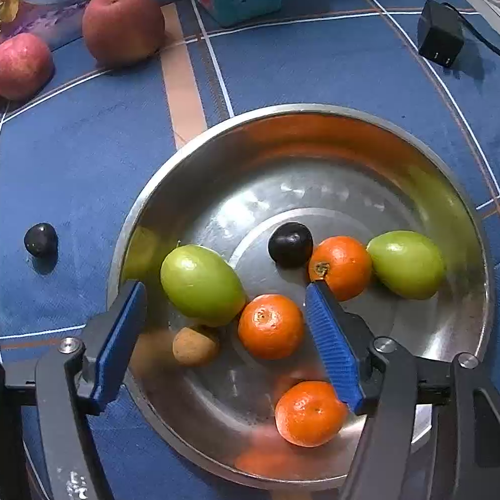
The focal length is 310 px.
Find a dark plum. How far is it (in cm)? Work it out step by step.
Location: (290, 244)
Edge pixels: (290, 222), (290, 269)
Size in the image = 269 - 222 = 47 px
Physical size ≈ 2.8 cm
Depth = focal length * physical size / size in the image = 310 * 2.8 / 47 = 18.5 cm
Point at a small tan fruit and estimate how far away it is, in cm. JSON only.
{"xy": [195, 345], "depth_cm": 16.1}
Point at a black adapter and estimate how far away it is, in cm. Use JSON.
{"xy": [440, 33], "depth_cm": 19.4}
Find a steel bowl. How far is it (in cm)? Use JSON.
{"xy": [450, 313], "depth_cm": 15.2}
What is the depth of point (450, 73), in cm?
21.9
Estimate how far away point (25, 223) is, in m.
0.223
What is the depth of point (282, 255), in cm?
17.3
